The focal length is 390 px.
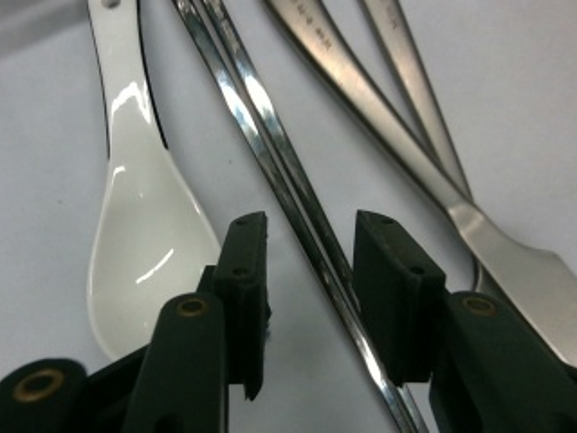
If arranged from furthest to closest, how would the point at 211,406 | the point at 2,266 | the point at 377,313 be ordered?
the point at 2,266, the point at 377,313, the point at 211,406

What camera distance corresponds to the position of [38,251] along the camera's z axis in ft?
0.423

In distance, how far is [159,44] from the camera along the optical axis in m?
0.135

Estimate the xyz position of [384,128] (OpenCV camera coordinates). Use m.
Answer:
(0.034, -0.031, 0.140)

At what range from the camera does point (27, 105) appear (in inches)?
5.11

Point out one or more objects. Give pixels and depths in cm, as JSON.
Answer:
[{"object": "white spoon", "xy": [141, 226], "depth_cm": 13.2}, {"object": "knife", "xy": [475, 217], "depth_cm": 14.2}]

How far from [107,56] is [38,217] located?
0.059 meters

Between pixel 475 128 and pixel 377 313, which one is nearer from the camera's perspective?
pixel 377 313

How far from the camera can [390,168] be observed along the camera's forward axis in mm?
142

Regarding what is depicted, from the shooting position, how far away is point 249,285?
7.2 centimetres

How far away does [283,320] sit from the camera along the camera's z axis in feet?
0.449

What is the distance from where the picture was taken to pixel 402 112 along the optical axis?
0.143m

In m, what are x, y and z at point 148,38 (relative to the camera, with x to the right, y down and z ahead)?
(-0.049, -0.062, 0.134)

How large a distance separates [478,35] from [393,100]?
4.1 centimetres

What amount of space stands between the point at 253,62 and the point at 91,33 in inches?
2.23

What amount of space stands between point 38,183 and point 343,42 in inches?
4.57

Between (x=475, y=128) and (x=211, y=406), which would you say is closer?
(x=211, y=406)

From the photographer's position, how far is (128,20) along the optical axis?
13.4 cm
